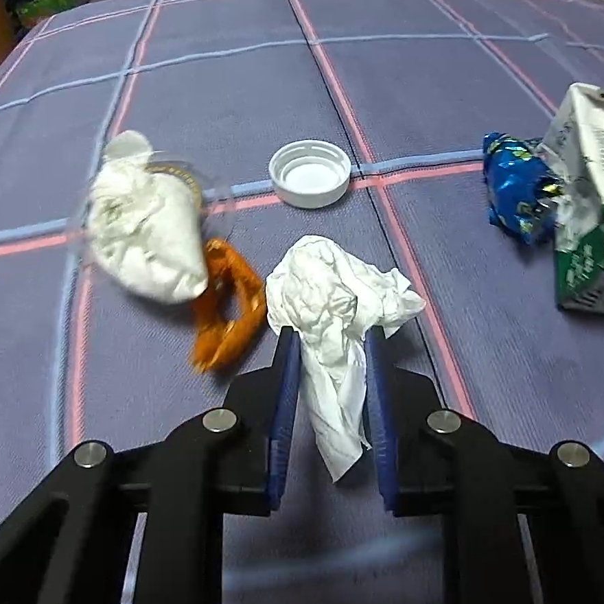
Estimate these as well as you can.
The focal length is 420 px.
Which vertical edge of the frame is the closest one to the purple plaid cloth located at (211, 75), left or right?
left
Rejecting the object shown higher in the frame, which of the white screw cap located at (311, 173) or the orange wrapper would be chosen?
the orange wrapper
